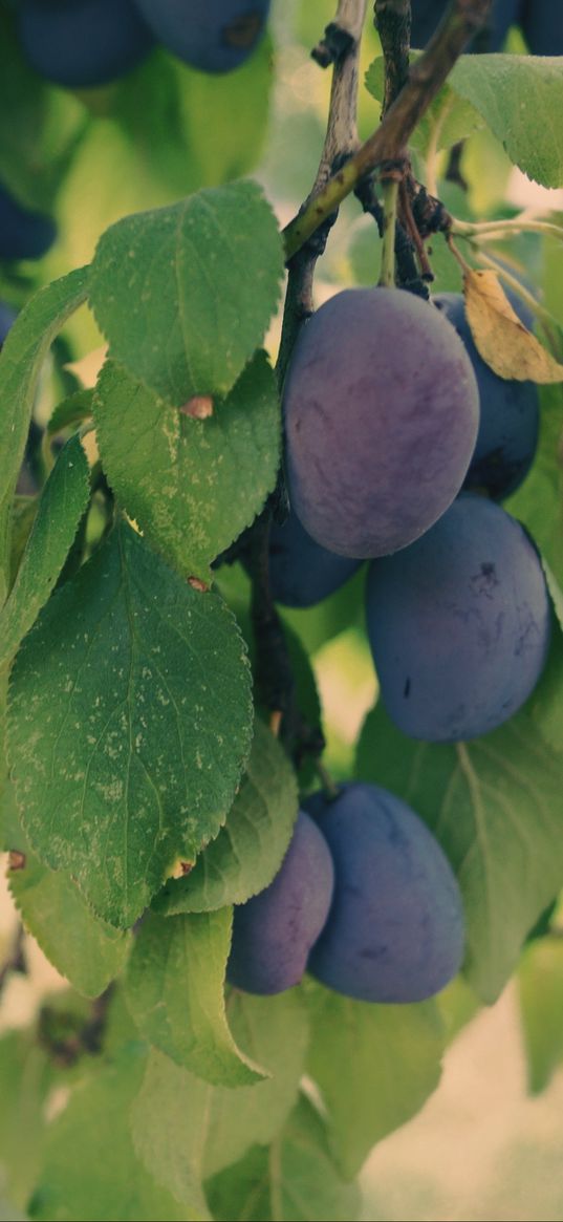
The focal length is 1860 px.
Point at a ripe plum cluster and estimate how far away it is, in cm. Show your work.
Pixel: (423, 620)
Edge pixels: (364, 997), (423, 302)
Apparent size = sqrt((423 - 364)**2 + (997 - 302)**2) = 697 px
Actual size ~ 13.3 cm
Distance = focal length * actual size / apparent size = 1860 * 13.3 / 697 = 35.5 cm
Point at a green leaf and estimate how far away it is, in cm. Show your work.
Pixel: (126, 725)
Edge pixels: (111, 923), (133, 531)
Apparent size = sqrt((133 - 111)**2 + (923 - 531)**2) = 393 px
Actual size ~ 6.4 cm
Distance = focal length * actual size / apparent size = 1860 * 6.4 / 393 = 30.3 cm
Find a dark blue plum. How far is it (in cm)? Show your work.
Pixel: (376, 421)
Edge pixels: (362, 557), (389, 288)
Apparent size = sqrt((389 - 362)**2 + (557 - 288)**2) = 270 px
Actual size ~ 4.2 cm
Distance = focal length * actual size / apparent size = 1860 * 4.2 / 270 = 28.9 cm
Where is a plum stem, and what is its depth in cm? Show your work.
Pixel: (389, 232)
Edge pixels: (386, 287), (391, 178)
Apparent size = sqrt((391 - 386)**2 + (287 - 178)**2) = 109 px
Actual size ~ 1.7 cm
Distance = focal length * actual size / apparent size = 1860 * 1.7 / 109 = 29.0 cm
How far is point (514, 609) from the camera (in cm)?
35.4
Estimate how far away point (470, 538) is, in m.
0.351
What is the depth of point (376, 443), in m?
0.284
